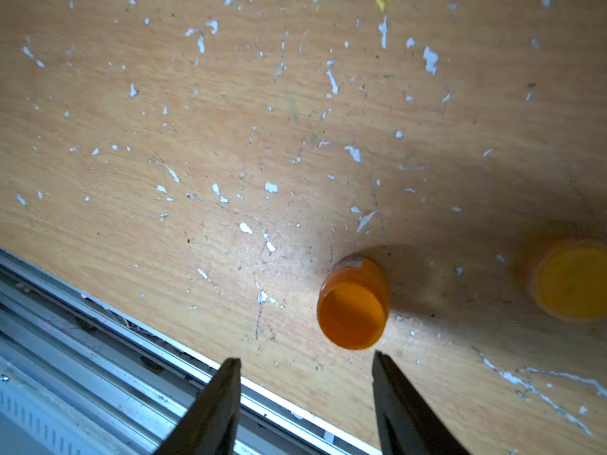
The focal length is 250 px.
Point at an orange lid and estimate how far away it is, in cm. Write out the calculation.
Pixel: (578, 284)
Edges: (579, 239), (579, 320)
Size in pixels = 320 - 239 = 81 px
Real size ≈ 3.1 cm
Depth = focal length × real size / size in pixels = 250 × 3.1 / 81 = 9.6 cm
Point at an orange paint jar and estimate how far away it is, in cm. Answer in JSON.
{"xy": [352, 311], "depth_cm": 11.2}
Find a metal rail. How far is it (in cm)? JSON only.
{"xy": [89, 334], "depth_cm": 22.8}
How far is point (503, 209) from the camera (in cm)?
11.6
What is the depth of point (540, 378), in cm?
12.2
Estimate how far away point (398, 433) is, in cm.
6.9
